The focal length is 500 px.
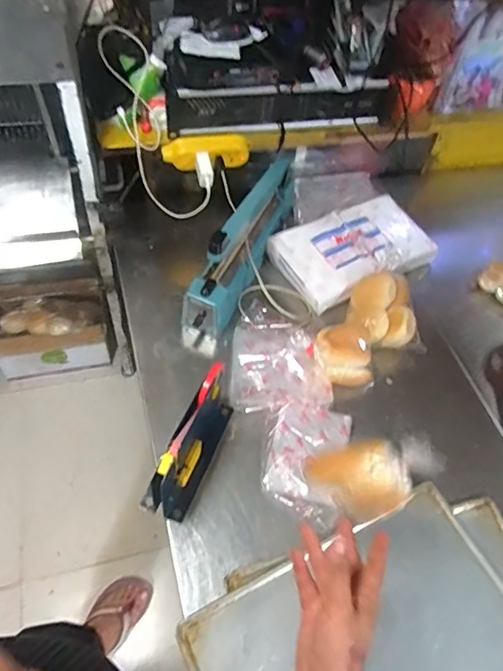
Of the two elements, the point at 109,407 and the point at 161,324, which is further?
the point at 109,407

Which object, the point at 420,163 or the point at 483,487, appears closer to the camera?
the point at 483,487

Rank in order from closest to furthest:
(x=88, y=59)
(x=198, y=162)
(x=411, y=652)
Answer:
(x=411, y=652) < (x=198, y=162) < (x=88, y=59)

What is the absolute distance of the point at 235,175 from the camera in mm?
1149

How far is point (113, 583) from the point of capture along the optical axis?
1299 millimetres

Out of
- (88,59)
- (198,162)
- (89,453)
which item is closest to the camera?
(198,162)

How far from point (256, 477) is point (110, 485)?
0.804 meters

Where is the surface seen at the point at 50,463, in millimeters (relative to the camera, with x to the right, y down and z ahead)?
(-596, 378, 1498)

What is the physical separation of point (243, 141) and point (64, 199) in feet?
1.261

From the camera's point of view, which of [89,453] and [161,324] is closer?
[161,324]

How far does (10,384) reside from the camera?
1.608 m

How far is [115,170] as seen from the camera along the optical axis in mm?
1108

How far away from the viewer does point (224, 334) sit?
3.196ft

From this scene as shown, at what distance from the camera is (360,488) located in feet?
1.922

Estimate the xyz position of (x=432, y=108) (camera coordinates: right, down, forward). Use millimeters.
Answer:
(376, -473, 1051)

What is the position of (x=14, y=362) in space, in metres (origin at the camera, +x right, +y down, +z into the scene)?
(-0.737, 0.083, 1.573)

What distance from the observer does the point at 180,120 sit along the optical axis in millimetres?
945

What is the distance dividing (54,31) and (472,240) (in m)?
1.053

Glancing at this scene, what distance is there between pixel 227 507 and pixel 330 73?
0.805 m

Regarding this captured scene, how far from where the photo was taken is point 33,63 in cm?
76.5

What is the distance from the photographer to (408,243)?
41.96 inches

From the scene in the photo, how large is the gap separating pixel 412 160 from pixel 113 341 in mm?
1067

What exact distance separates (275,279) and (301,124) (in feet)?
1.017
